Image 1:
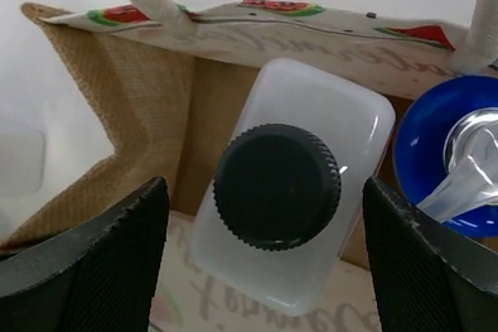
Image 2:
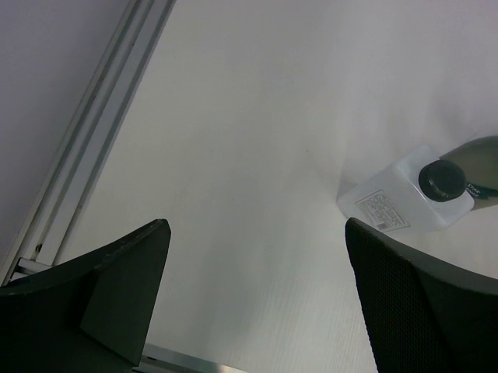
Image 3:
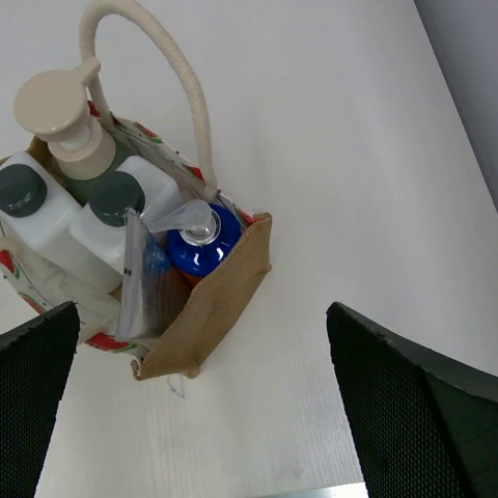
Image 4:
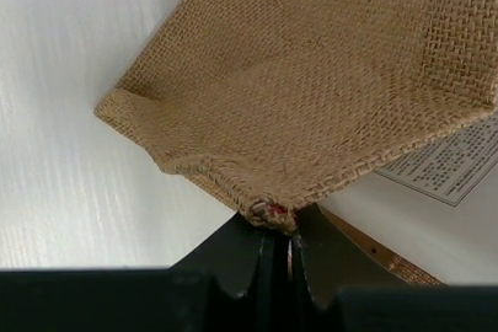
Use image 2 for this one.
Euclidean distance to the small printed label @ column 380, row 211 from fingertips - 22.6 centimeters
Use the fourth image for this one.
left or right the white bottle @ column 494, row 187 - right
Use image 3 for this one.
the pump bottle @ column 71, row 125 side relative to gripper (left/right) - left
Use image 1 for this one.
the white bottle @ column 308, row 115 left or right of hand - right
